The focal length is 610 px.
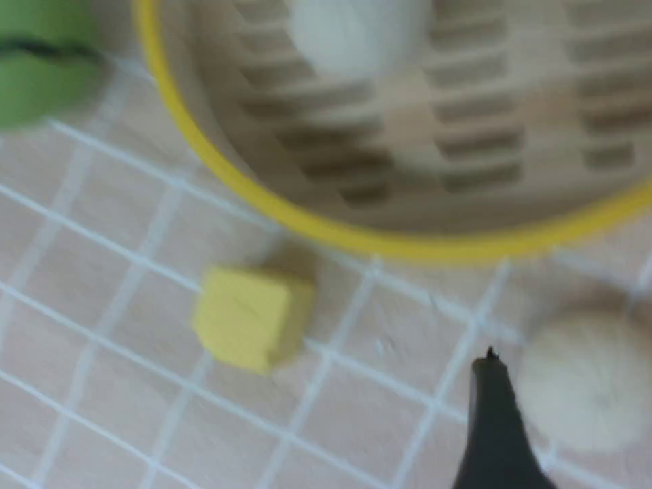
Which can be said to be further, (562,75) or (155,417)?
(155,417)

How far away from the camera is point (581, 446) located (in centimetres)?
21.1

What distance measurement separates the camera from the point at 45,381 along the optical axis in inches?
11.29

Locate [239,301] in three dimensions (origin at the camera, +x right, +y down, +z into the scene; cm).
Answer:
(-3.2, 2.1, 23.2)

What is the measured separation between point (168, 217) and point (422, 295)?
0.383ft

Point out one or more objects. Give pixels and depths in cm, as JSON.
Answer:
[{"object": "basket", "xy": [460, 244], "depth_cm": 19.1}]

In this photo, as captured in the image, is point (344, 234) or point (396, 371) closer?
point (344, 234)

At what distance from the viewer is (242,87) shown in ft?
0.806

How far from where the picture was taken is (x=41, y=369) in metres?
0.287

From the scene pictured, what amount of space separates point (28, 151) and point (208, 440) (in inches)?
6.14

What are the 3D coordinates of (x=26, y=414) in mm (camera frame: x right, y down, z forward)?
(-137, 78, 288)

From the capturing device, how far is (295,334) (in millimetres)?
248

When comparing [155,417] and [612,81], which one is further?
[155,417]

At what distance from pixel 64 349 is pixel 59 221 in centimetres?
5.8

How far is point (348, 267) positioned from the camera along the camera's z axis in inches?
10.20

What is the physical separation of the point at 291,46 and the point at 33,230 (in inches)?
5.80

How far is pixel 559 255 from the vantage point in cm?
24.0

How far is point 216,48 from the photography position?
249 millimetres
